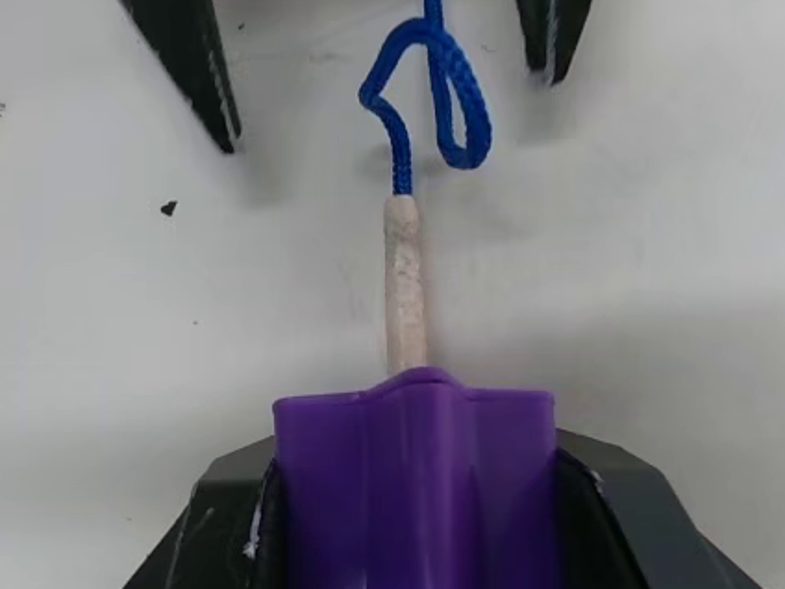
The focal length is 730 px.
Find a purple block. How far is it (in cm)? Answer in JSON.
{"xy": [419, 475], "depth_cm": 7.5}
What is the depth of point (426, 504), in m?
0.07
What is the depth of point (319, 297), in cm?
10.6
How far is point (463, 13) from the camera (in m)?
0.11
